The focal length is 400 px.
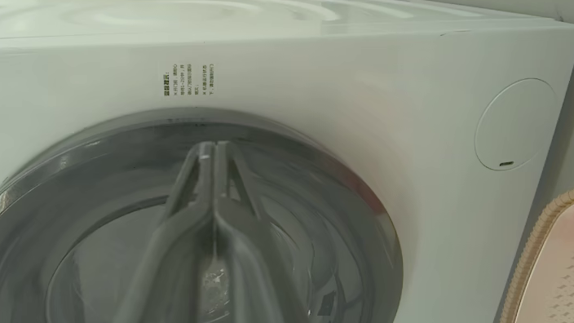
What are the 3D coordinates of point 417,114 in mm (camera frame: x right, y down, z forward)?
(142, -53, 462)

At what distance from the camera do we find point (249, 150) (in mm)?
394

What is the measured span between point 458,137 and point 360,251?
17.3 cm

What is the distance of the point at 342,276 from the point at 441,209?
0.491ft

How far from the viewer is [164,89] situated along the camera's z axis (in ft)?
1.22

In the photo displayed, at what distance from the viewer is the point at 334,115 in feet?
1.42

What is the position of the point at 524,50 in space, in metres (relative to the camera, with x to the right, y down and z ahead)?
(0.260, -0.124, 0.471)

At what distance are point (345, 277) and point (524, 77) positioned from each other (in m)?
0.31

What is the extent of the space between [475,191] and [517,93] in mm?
126

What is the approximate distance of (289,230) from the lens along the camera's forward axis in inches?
18.05

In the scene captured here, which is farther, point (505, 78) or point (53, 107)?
point (505, 78)

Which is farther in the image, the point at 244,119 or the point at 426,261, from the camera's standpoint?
the point at 426,261

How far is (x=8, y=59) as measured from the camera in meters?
0.32

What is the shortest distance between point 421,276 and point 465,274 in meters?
0.07

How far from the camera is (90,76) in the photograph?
34.8cm

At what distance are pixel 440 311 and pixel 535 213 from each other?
0.19 m

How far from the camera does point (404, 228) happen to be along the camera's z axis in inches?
20.52

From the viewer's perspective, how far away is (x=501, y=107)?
49.2 cm

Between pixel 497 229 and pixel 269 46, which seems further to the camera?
pixel 497 229

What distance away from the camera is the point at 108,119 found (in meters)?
0.37

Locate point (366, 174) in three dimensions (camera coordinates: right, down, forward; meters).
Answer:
(0.088, 0.013, 0.472)
